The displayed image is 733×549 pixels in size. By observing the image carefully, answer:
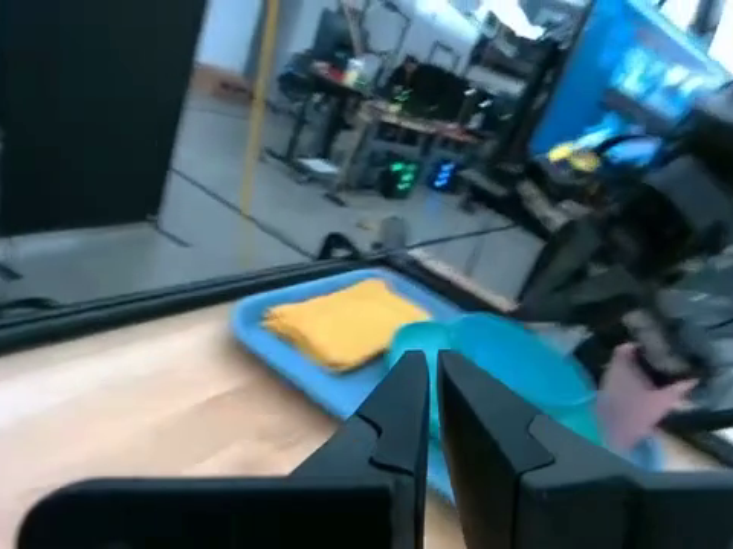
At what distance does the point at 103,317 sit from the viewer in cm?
42.7

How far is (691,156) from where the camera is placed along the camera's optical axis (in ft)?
1.092

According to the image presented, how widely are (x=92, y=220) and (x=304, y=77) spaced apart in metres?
2.591

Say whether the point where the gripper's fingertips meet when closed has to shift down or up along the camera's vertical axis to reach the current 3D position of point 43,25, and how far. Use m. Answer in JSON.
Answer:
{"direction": "up", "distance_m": 0.893}

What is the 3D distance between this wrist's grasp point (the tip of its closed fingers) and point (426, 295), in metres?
0.626

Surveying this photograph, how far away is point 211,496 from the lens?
36 mm

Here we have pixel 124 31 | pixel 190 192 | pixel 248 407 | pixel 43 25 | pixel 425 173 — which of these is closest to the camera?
pixel 248 407

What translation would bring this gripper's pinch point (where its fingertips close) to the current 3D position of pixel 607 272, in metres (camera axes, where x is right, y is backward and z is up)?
(0.147, -0.215, 0.022)

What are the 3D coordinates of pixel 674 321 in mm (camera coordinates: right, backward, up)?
(202, -316, -30)

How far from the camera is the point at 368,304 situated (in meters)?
0.655

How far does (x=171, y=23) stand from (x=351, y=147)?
2.366 m

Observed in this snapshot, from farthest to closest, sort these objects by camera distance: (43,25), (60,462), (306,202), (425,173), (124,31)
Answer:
1. (425,173)
2. (306,202)
3. (124,31)
4. (43,25)
5. (60,462)

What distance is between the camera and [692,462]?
60.5cm

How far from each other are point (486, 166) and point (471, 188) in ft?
0.233

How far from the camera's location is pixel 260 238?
2.922 metres

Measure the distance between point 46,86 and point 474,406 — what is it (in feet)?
7.427

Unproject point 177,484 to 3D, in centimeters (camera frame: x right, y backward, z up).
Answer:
(-1.4, -3.6, -1.5)

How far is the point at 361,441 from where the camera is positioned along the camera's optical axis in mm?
66

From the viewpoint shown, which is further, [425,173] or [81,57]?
[425,173]

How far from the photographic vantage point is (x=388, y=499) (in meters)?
0.035

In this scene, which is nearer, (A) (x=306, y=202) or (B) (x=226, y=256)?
(B) (x=226, y=256)

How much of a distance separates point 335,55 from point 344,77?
20.3 cm

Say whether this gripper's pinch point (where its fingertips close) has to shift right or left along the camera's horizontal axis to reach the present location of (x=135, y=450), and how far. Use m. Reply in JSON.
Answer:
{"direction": "left", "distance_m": 0.168}

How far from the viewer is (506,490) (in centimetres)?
6.4

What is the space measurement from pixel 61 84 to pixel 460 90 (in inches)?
127.32

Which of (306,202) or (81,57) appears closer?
(81,57)

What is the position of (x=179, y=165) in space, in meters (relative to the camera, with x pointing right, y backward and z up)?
(-1.333, -3.568, 0.779)
